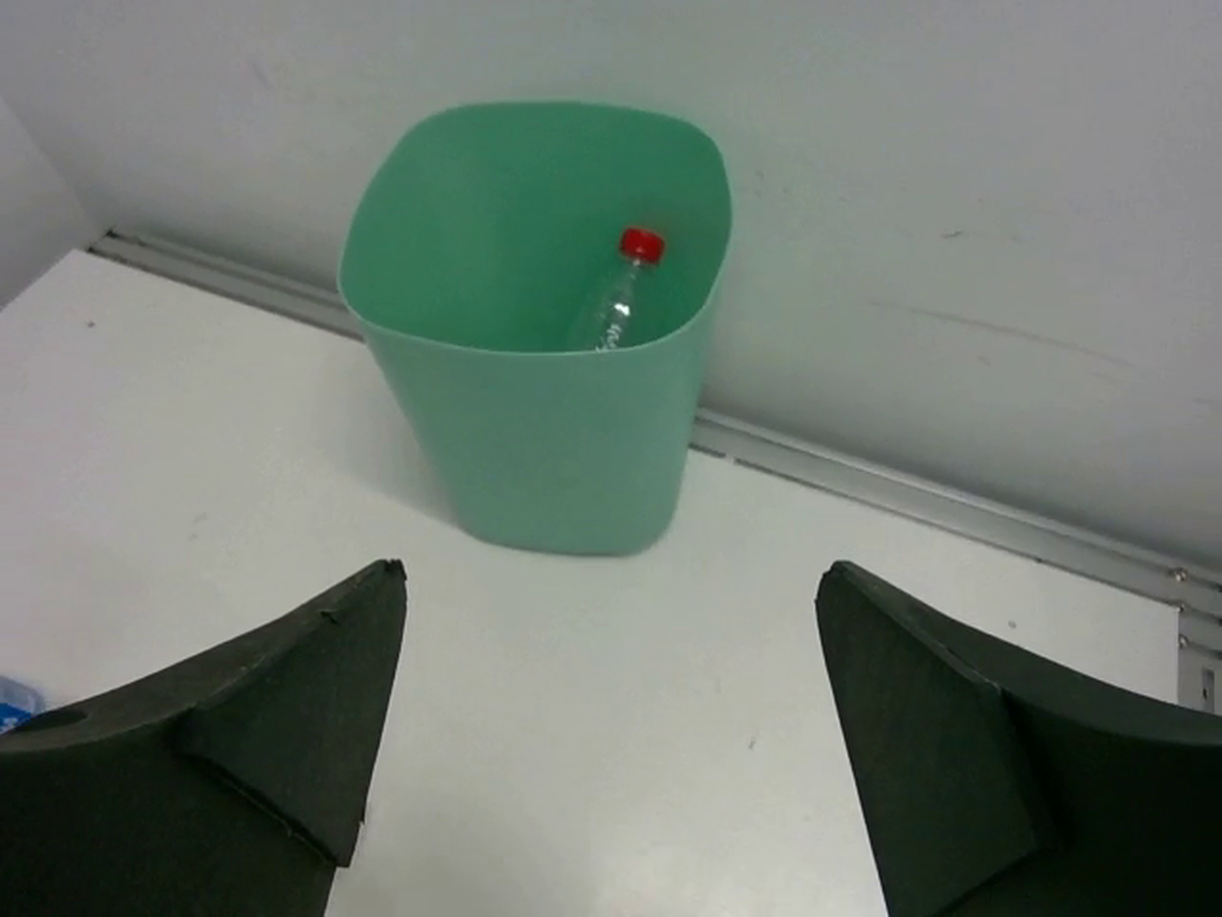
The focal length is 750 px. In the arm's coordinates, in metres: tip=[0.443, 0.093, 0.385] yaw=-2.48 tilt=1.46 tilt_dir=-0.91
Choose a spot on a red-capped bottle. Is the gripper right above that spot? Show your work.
Red-capped bottle: at (604, 325)
Where the gripper would land: (631, 855)
Gap right in the image ≈ -0.012 m
Gap up in the image ≈ 0.321 m
Image right, in the arm's axes = (cos(yaw), sin(yaw)) = (cos(-2.48), sin(-2.48)) = (-0.789, -0.614)
Image up, in the arm's axes = (-sin(yaw), cos(yaw)) = (0.614, -0.789)
Move = gap right * image right + gap up * image up = -0.012 * (-0.789, -0.614) + 0.321 * (0.614, -0.789) = (0.207, -0.246) m
New position = tip + move = (0.443, 0.093) + (0.207, -0.246) = (0.650, -0.153) m
Distance to move = sqrt(0.207^2 + (-0.246)^2) = 0.322 m
Lined up (within 0.02 m)? 0.322 >= 0.02, so no
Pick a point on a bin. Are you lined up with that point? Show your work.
Bin: at (489, 220)
Where the gripper would land: (631, 855)
Gap right in the image ≈ -0.093 m
Gap up in the image ≈ 0.387 m
Image right, in the arm's axes = (cos(yaw), sin(yaw)) = (cos(-2.48), sin(-2.48)) = (-0.789, -0.614)
Image up, in the arm's axes = (-sin(yaw), cos(yaw)) = (0.614, -0.789)
Move = gap right * image right + gap up * image up = -0.093 * (-0.789, -0.614) + 0.387 * (0.614, -0.789) = (0.311, -0.248) m
New position = tip + move = (0.443, 0.093) + (0.311, -0.248) = (0.754, -0.155) m
Distance to move = sqrt(0.311^2 + (-0.248)^2) = 0.398 m
Lined up (within 0.02 m)? 0.398 >= 0.02, so no
